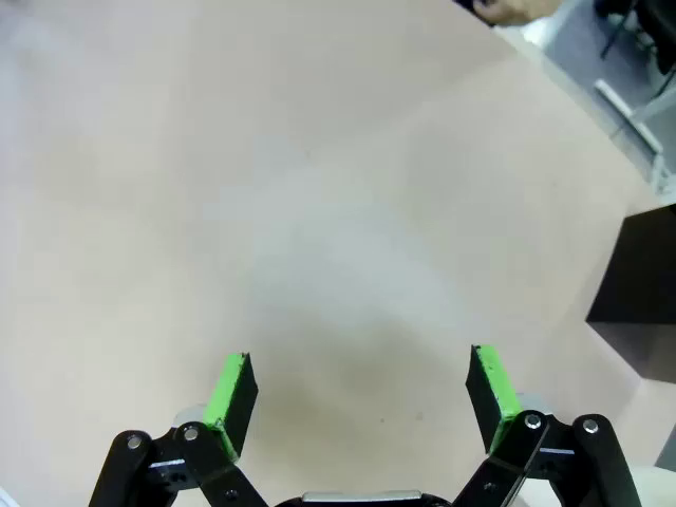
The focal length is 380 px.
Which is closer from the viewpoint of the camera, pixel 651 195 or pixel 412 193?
pixel 412 193

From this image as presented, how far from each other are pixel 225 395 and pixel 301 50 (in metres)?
0.257

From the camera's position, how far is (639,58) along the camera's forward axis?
1479 mm

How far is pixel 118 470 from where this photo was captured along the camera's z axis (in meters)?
0.074

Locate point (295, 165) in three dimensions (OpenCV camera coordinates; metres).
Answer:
(-0.029, -0.066, 0.256)

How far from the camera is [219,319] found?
0.240 m

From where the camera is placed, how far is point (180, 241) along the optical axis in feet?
0.793

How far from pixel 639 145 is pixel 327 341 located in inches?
77.77

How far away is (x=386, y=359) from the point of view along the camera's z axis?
251 mm

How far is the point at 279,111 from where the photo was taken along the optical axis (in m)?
0.258

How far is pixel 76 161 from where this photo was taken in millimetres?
236

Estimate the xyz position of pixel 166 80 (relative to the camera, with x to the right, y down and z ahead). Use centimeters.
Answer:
(-13.1, -13.8, 25.0)

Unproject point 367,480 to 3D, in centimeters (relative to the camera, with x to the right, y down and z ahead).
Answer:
(2.0, 15.4, 24.1)

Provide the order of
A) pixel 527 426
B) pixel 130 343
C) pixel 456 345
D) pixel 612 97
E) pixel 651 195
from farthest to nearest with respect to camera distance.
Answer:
pixel 612 97 > pixel 651 195 > pixel 456 345 > pixel 130 343 > pixel 527 426

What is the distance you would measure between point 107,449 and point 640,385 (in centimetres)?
46.6

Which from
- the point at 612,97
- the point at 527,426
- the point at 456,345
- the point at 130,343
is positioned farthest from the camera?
the point at 612,97

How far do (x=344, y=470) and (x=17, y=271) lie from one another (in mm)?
288

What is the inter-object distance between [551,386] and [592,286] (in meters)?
0.091

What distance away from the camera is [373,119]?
0.266 meters

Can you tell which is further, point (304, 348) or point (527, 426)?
point (304, 348)

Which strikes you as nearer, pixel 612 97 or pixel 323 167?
pixel 323 167

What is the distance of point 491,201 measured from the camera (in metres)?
0.271

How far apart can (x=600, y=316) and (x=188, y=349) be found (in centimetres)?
31.1
